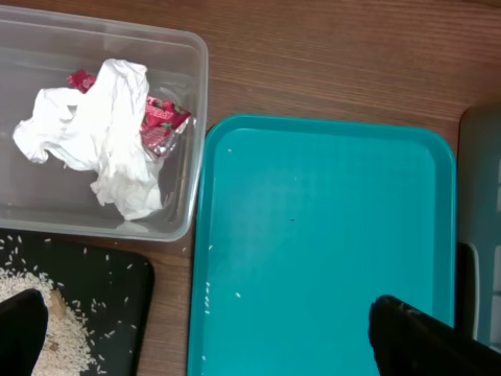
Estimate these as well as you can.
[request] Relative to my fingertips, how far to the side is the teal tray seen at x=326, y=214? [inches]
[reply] 5.4 in right.
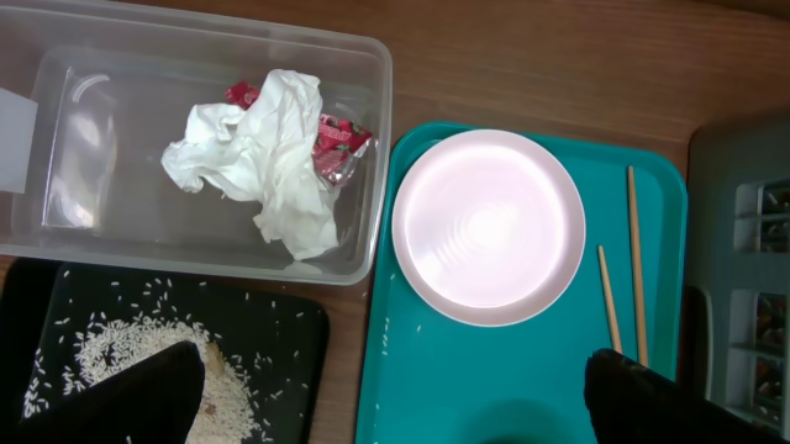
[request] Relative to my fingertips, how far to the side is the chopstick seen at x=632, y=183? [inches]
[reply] 9.6 in right.
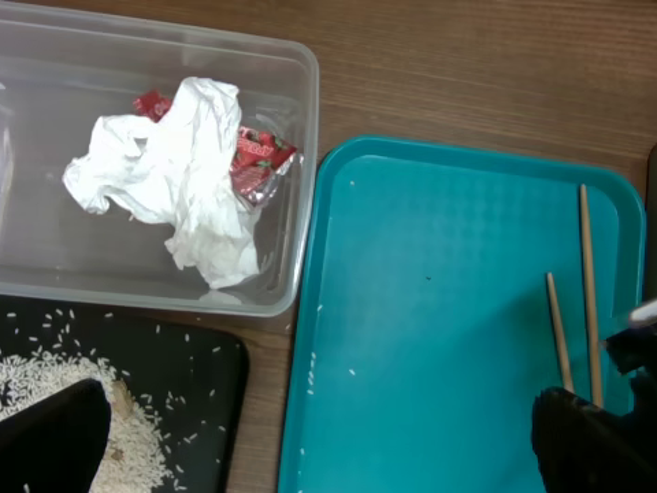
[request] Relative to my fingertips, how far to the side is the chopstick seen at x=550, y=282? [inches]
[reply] 8.2 in right.
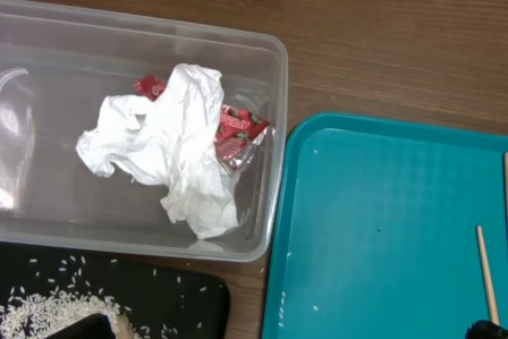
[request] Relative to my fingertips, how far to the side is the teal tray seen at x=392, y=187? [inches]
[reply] 4.4 in right.
